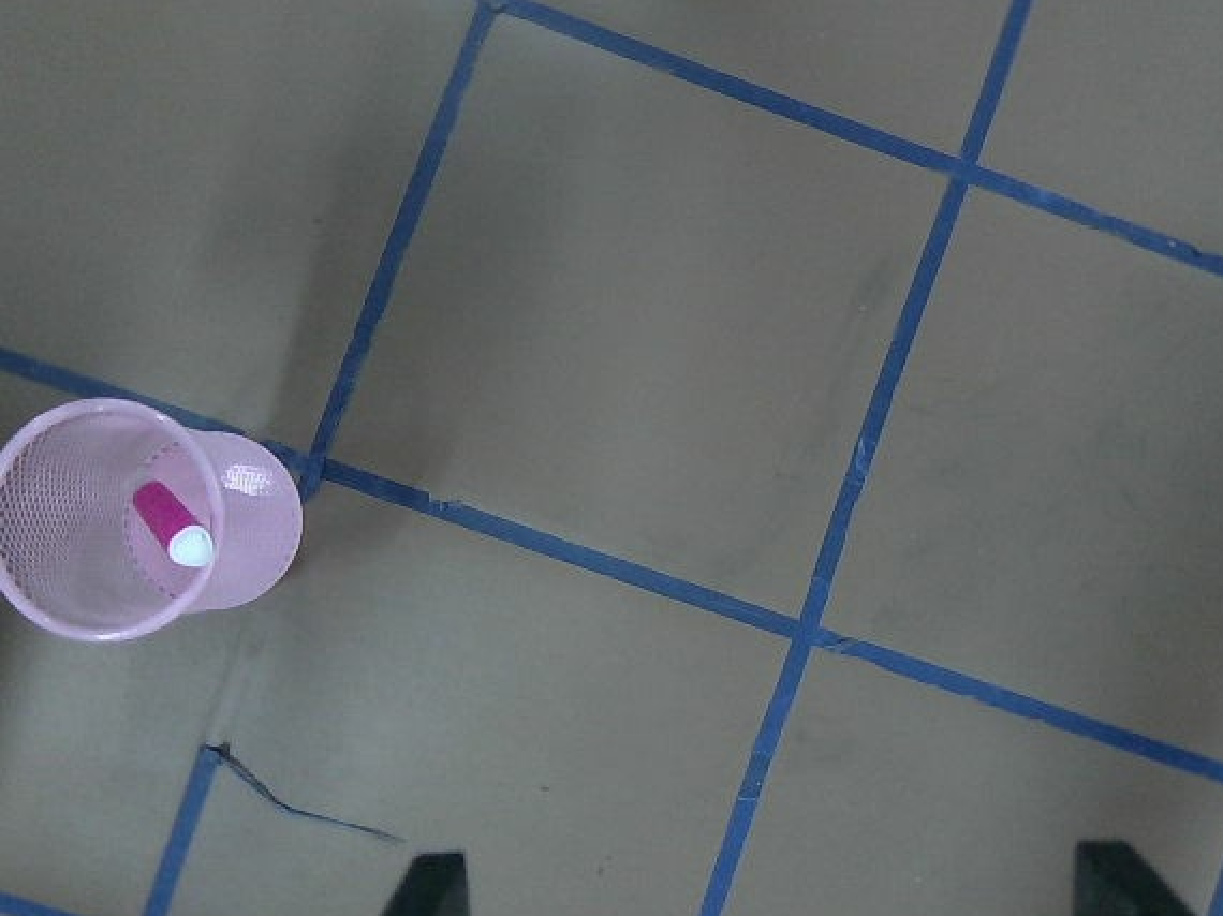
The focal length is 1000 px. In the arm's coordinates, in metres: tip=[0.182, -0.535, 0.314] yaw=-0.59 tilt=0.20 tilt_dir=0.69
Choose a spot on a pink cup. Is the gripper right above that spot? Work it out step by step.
Pink cup: at (89, 573)
Going straight down, the gripper lands at: (682, 683)
Offset right in the image: about -0.251 m
Offset up in the image: about 0.056 m
Image right, in the arm's axes = (cos(yaw), sin(yaw)) = (cos(-0.59), sin(-0.59)) = (0.831, -0.556)
Image up, in the arm's axes = (-sin(yaw), cos(yaw)) = (0.556, 0.831)
Move = offset right * image right + offset up * image up = -0.251 * (0.831, -0.556) + 0.056 * (0.556, 0.831) = (-0.177, 0.186) m
New position = tip + move = (0.182, -0.535) + (-0.177, 0.186) = (0.005, -0.349) m
Distance to move = sqrt((-0.177)^2 + 0.186^2) = 0.257 m
Lined up (within 0.02 m)? 0.257 >= 0.02, so no
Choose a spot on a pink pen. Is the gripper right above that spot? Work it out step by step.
Pink pen: at (174, 526)
Going straight down, the gripper lands at: (682, 683)
Offset right in the image: about -0.193 m
Offset up in the image: about 0.072 m
Image right, in the arm's axes = (cos(yaw), sin(yaw)) = (cos(-0.59), sin(-0.59)) = (0.831, -0.556)
Image up, in the arm's axes = (-sin(yaw), cos(yaw)) = (0.556, 0.831)
Move = offset right * image right + offset up * image up = -0.193 * (0.831, -0.556) + 0.072 * (0.556, 0.831) = (-0.120, 0.167) m
New position = tip + move = (0.182, -0.535) + (-0.120, 0.167) = (0.062, -0.368) m
Distance to move = sqrt((-0.120)^2 + 0.167^2) = 0.206 m
Lined up (within 0.02 m)? 0.206 >= 0.02, so no
